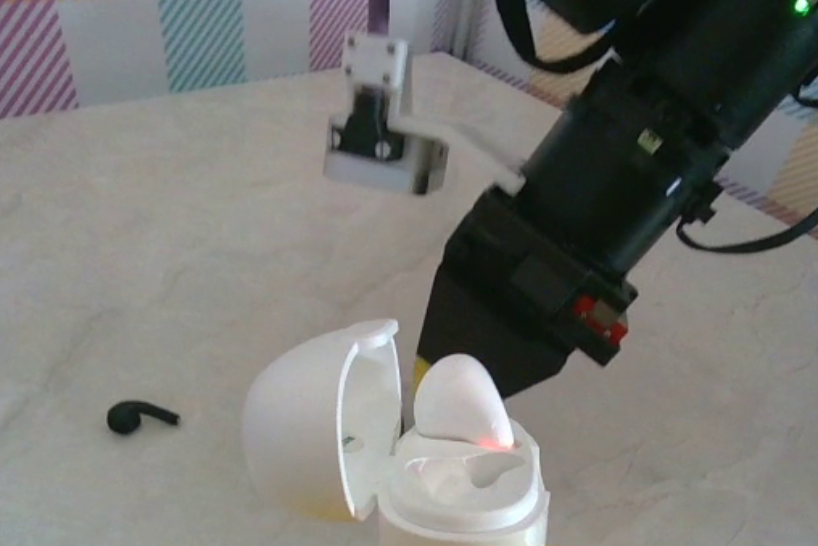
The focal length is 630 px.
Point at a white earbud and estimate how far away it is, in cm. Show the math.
Position in the image: (458, 405)
Edges: (418, 391), (505, 406)
Size in the image = √((505 − 418)² + (406 − 391)²) = 88 px
Physical size ≈ 1.3 cm
Distance from the camera = focal length × physical size / size in the image = 630 × 1.3 / 88 = 9.3 cm
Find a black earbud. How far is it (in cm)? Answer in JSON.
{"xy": [124, 414], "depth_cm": 30.9}
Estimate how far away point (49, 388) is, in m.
0.32
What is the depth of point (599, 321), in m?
0.21
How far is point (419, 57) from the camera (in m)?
0.82
